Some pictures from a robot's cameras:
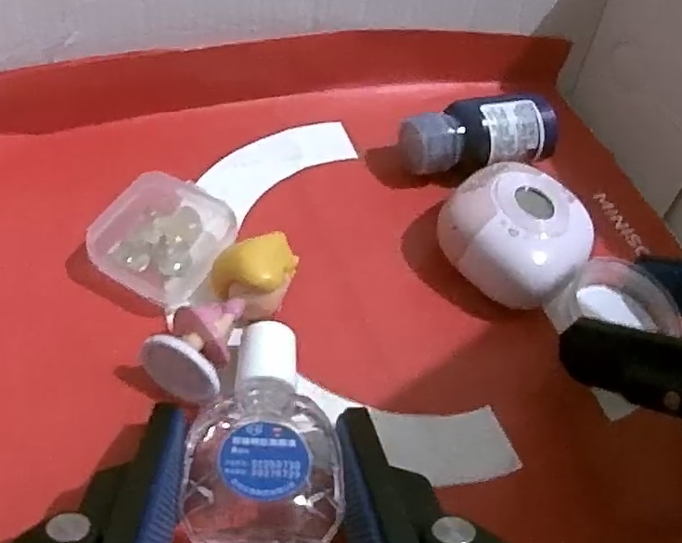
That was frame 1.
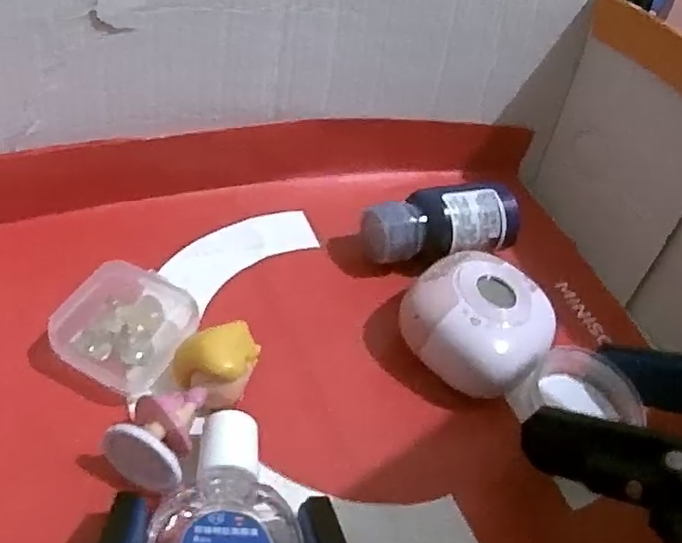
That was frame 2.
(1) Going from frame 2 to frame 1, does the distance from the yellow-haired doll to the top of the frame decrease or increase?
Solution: decrease
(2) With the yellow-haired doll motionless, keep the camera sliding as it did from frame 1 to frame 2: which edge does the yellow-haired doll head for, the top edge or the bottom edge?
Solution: the bottom edge
